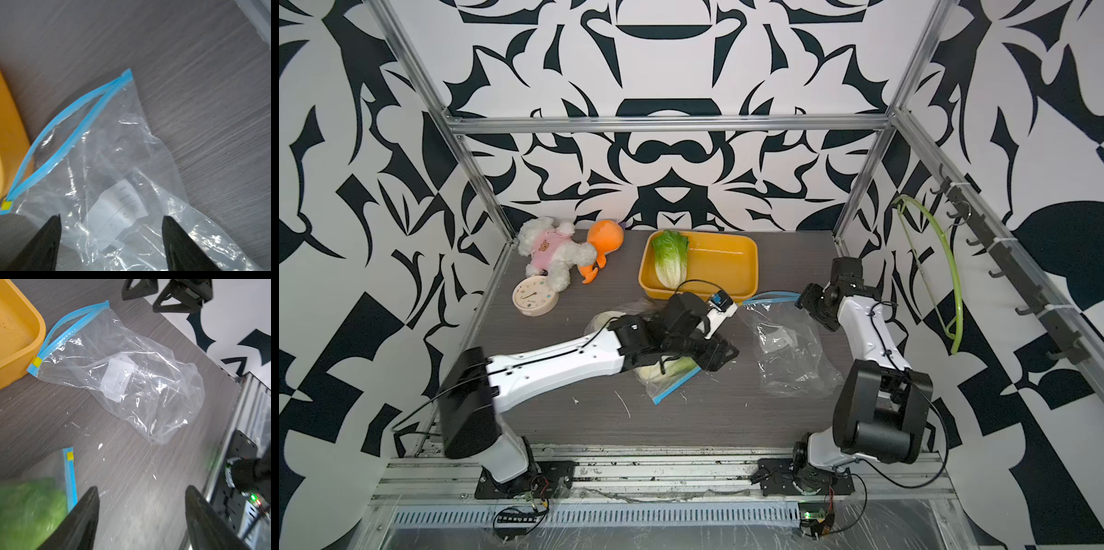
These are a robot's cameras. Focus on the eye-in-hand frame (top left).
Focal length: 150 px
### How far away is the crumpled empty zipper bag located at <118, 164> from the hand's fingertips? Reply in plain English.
The gap is 11.1 cm.

